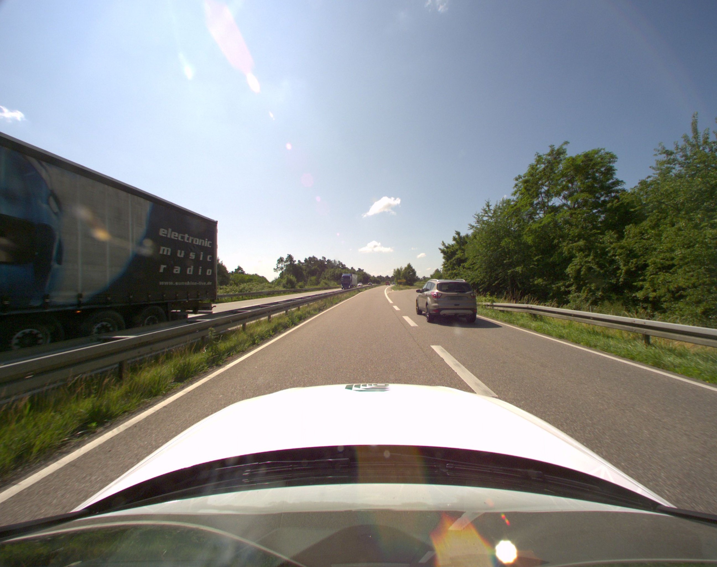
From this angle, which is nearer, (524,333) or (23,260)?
(23,260)

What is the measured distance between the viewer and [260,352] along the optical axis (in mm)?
6151

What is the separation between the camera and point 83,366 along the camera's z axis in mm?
3272

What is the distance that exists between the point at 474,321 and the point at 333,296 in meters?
13.6

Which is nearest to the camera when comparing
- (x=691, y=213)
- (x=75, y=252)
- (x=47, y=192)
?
(x=47, y=192)

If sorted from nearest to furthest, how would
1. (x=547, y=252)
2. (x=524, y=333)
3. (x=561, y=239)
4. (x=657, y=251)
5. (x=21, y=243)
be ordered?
(x=21, y=243), (x=524, y=333), (x=657, y=251), (x=561, y=239), (x=547, y=252)

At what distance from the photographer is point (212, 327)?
5.64 metres

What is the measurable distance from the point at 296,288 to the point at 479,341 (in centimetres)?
4397

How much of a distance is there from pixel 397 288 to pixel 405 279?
6748 mm

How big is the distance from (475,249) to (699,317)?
1303 cm

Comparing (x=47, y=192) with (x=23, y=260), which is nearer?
(x=23, y=260)

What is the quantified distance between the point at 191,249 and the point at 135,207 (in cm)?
224

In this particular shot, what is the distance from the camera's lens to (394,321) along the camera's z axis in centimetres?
1078

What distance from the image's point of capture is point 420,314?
41.2 feet

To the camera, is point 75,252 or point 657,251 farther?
point 657,251

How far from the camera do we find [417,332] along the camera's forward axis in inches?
325

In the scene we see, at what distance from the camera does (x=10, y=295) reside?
4.39 m

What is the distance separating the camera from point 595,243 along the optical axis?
1714 cm

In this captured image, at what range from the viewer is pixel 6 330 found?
4.74 meters

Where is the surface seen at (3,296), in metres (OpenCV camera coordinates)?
(-5.81, 0.24, 4.33)

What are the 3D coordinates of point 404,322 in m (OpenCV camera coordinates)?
(1.60, 1.56, 10.41)

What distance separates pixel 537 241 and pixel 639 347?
880 inches

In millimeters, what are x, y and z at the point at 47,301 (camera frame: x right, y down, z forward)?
(-5757, 342, 4880)
